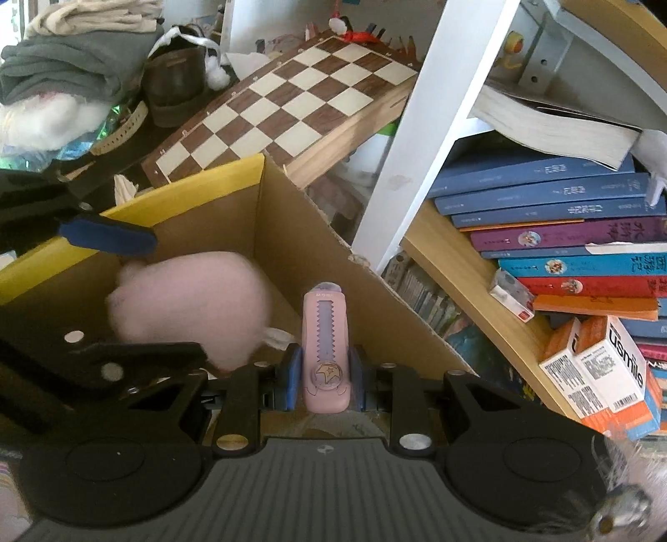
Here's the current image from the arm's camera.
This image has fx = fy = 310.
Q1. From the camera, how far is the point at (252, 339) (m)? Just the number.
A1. 0.201

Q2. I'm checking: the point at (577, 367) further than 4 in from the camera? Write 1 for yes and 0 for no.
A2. 1

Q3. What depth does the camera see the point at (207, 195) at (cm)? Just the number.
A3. 18.6

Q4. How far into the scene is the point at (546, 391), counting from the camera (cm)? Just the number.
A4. 22.4

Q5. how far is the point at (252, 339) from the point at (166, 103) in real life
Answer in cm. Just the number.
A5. 28.1

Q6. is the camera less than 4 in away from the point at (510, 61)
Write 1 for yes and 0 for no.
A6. 0

